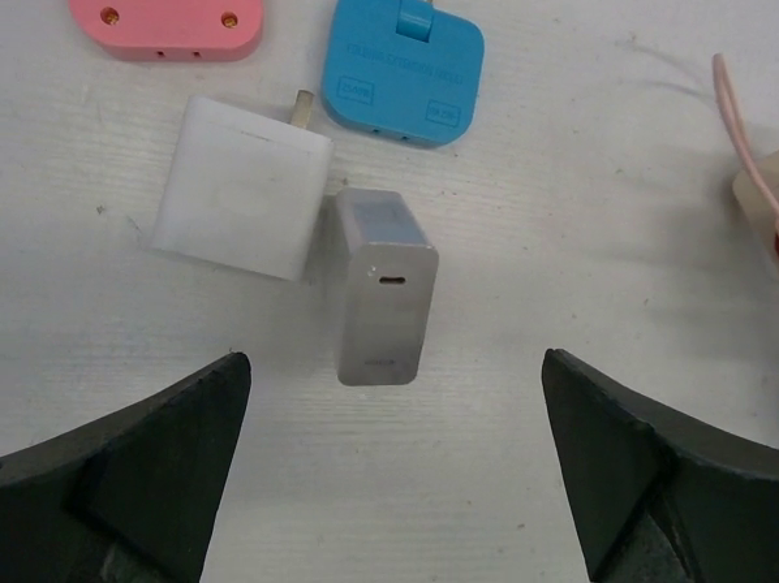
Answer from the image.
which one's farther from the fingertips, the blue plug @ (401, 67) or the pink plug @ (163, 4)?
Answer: The pink plug.
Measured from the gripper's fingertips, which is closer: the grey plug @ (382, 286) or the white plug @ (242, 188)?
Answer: The grey plug.
